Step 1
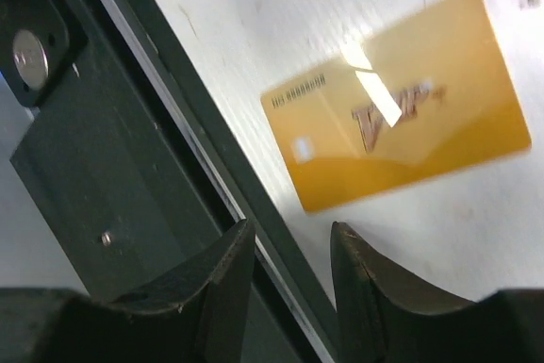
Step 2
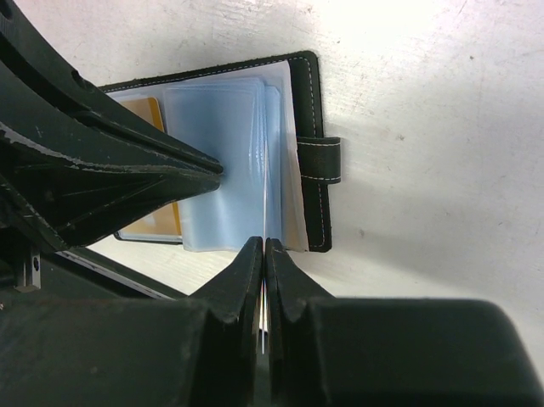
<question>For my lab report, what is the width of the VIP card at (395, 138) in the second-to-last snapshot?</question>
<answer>Looks like 2.1 inches.</answer>
